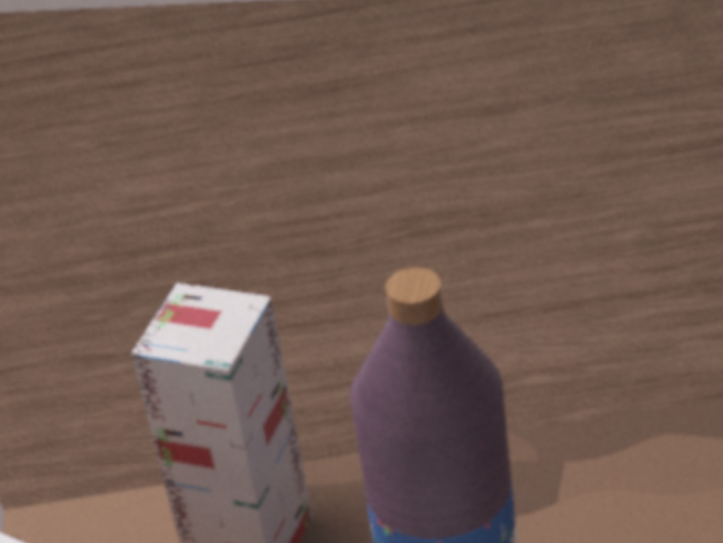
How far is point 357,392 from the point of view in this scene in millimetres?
1114

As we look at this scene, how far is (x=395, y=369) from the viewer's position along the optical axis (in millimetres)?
1084

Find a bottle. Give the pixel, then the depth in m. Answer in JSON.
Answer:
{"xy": [440, 495], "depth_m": 1.113}

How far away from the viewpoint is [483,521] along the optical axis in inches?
44.82

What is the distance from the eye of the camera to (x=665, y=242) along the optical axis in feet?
9.389

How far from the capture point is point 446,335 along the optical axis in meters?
1.083

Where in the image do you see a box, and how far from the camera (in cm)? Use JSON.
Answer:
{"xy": [225, 434], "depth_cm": 124.0}
